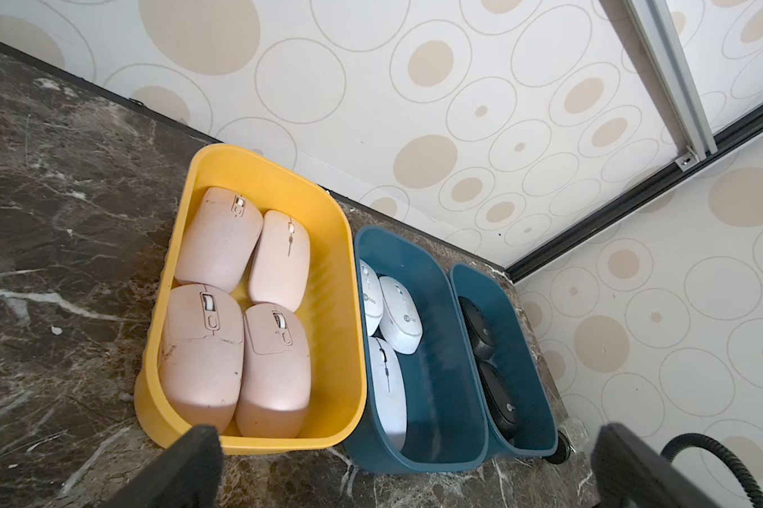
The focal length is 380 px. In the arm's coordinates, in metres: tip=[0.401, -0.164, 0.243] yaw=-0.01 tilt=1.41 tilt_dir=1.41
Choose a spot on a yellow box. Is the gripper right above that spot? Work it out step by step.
Yellow box: pixel (231, 167)
Where the gripper would land: below the image
Gap right in the image ≈ -0.060 m
Gap up in the image ≈ 0.274 m
Image right, in the arm's axes = (cos(yaw), sin(yaw)) = (cos(-0.01), sin(-0.01)) = (1.000, -0.010)
Image up, in the arm's axes = (-sin(yaw), cos(yaw)) = (0.010, 1.000)
Move = gap right × image right + gap up × image up = -0.060 × (1.000, -0.010) + 0.274 × (0.010, 1.000) = (-0.057, 0.275) m
Target = tip + move = (0.401, -0.164) + (-0.057, 0.275) = (0.344, 0.111) m
Distance to move = √((-0.057)² + 0.275²) = 0.281 m
Lined up (within 0.02 m)? 0.281 ≥ 0.02, so no
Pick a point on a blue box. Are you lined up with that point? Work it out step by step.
Blue box: pixel (444, 396)
Where the gripper would land: below the image
Gap right in the image ≈ 0.257 m
Gap up in the image ≈ 0.185 m
Image right, in the arm's axes = (cos(yaw), sin(yaw)) = (cos(-0.01), sin(-0.01)) = (1.000, -0.010)
Image up, in the arm's axes = (-sin(yaw), cos(yaw)) = (0.010, 1.000)
Move = gap right × image right + gap up × image up = 0.257 × (1.000, -0.010) + 0.185 × (0.010, 1.000) = (0.259, 0.182) m
Target = tip + move = (0.401, -0.164) + (0.259, 0.182) = (0.660, 0.018) m
Distance to move = √(0.259² + 0.182²) = 0.317 m
Lined up (within 0.02 m)? 0.317 ≥ 0.02, so no
